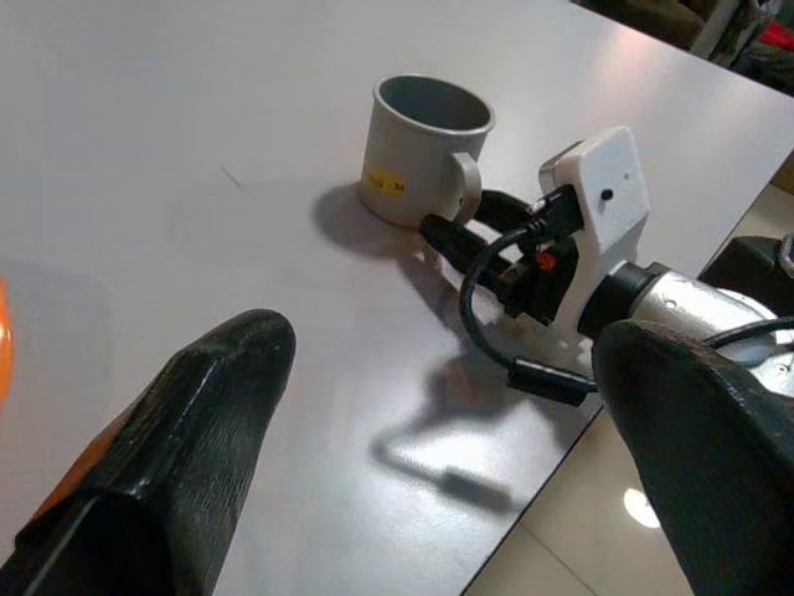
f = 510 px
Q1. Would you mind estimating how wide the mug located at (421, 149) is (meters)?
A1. 0.075 m

